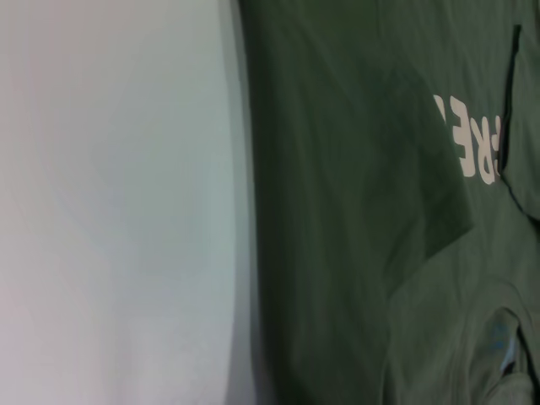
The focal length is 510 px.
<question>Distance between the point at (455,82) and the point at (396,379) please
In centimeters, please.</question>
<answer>~20.8 cm</answer>
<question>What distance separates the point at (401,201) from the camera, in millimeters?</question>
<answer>~251 mm</answer>
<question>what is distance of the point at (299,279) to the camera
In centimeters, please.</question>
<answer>~19.0 cm</answer>
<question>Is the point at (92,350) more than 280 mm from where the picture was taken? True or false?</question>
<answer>False</answer>
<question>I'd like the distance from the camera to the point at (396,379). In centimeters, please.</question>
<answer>~24.5 cm</answer>
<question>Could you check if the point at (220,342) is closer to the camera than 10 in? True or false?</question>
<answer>True</answer>
